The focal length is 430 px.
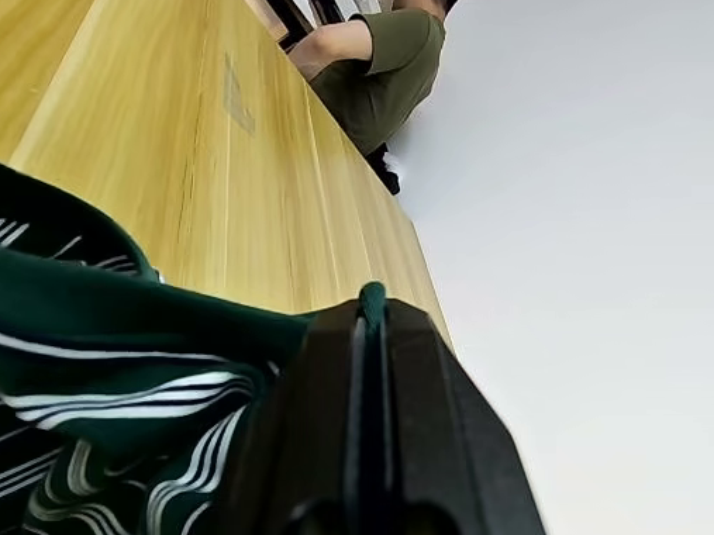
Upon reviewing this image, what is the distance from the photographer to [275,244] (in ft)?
1.53

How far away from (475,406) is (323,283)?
0.46m

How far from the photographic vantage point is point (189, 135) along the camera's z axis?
0.41 meters

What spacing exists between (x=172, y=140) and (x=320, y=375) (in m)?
0.38

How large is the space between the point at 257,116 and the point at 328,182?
0.17 m

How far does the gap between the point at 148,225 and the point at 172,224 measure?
0.96 inches

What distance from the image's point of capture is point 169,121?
1.303ft

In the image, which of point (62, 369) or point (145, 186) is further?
point (145, 186)

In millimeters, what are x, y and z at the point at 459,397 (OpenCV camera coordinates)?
(16, 20, 64)

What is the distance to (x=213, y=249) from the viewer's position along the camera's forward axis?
37.1 centimetres

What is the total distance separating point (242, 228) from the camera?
424mm

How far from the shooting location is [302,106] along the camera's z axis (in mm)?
762

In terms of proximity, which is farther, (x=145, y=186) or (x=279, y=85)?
(x=279, y=85)

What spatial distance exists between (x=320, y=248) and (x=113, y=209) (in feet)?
0.95

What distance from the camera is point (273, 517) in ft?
0.18

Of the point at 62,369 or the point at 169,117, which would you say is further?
the point at 169,117

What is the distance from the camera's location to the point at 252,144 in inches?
20.66

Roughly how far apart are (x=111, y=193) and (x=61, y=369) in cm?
22.6

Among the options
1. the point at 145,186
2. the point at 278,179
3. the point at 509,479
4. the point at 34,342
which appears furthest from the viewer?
the point at 278,179

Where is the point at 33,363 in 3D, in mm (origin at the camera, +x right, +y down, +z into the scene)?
(-83, 25, 113)

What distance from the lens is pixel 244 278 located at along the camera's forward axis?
0.39 m

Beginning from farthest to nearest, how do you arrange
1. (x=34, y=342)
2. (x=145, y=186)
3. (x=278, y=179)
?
(x=278, y=179) → (x=145, y=186) → (x=34, y=342)

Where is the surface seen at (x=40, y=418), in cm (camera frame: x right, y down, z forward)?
(-8.5, 4.1, 11.8)
